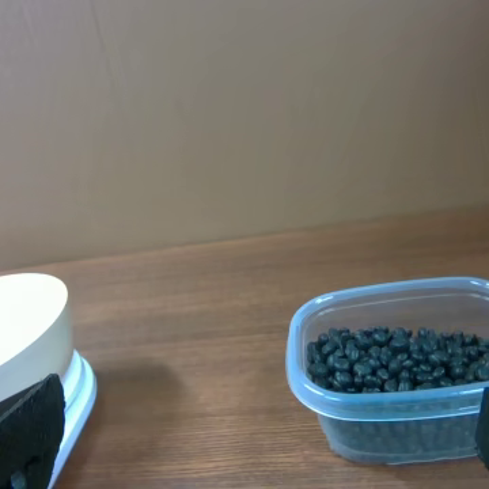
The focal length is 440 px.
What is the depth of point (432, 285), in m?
0.325
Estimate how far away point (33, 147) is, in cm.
59.5
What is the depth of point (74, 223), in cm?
64.4
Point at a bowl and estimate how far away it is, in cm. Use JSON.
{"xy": [410, 427], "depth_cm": 25.2}
